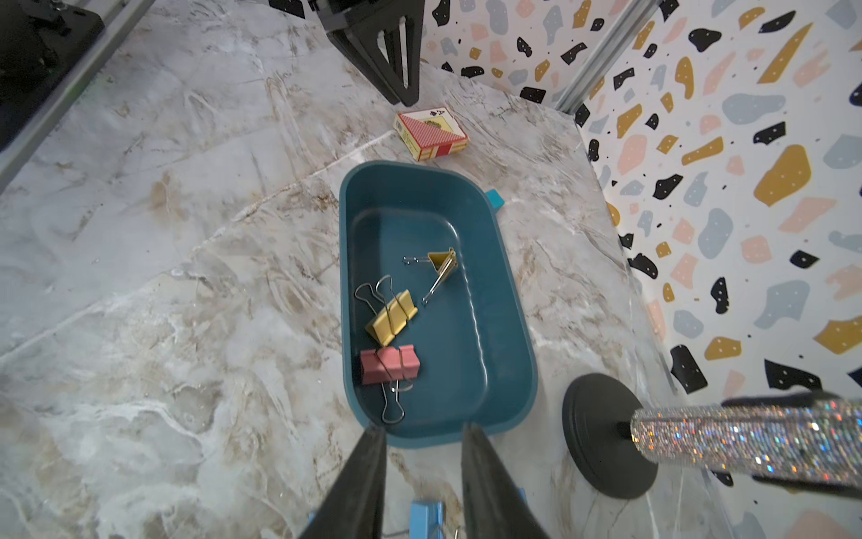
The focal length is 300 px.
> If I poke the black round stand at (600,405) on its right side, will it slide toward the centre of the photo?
yes
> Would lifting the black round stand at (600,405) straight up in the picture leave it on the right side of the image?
yes
